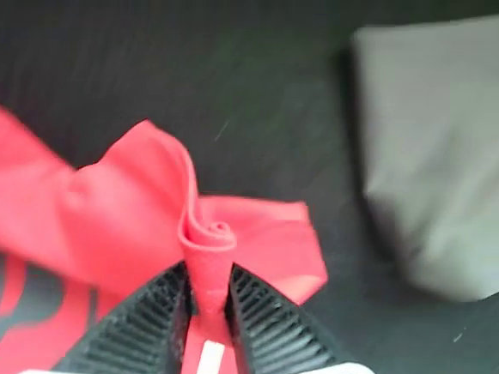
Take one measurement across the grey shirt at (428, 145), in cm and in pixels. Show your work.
Physical size ≈ 15.4 cm
Edge pixels: (428, 24), (428, 291)
Size in pixels = 291 − 24 = 267 px
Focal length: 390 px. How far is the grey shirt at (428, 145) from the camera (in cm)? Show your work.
Distance from the camera = focal length × physical size / size in pixels = 390 × 15.4 / 267 = 22.5 cm
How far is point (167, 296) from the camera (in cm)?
10.8
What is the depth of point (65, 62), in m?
0.23
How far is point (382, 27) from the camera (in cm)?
24.5
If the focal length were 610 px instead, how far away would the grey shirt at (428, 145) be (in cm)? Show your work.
Distance from the camera = focal length × physical size / size in pixels = 610 × 15.4 / 267 = 35.2 cm
